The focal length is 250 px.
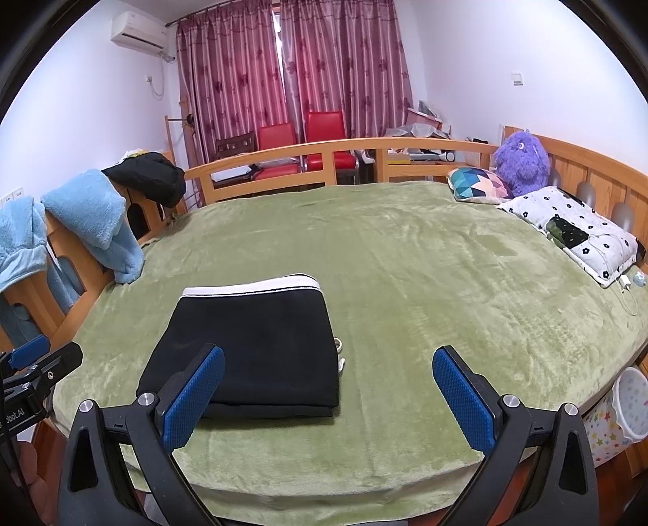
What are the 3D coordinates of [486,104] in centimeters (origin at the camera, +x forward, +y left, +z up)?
(120.3, -113.5, 123.7)

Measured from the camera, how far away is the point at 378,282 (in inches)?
21.80

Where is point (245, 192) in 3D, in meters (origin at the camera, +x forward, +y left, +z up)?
(1.205, 0.435, 0.435)

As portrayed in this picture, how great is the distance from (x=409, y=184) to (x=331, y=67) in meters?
1.73

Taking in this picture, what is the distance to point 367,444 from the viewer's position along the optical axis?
264 millimetres

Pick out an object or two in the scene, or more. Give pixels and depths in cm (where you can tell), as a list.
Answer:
- patterned cushion (478,184): 95.7 cm
- white bin (632,405)

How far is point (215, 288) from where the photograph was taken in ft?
1.55

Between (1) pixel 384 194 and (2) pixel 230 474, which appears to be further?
(1) pixel 384 194

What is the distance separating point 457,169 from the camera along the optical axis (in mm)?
1097

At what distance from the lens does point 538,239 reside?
0.65 metres

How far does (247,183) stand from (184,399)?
1.28 m

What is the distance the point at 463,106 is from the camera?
148.3 centimetres

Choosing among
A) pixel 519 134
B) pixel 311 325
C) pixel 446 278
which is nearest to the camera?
pixel 311 325

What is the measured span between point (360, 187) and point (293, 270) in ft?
2.32

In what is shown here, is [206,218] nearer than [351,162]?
Yes

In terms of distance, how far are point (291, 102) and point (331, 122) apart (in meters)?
0.45

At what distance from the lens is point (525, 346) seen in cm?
33.4

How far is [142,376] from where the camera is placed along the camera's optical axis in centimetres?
30.5
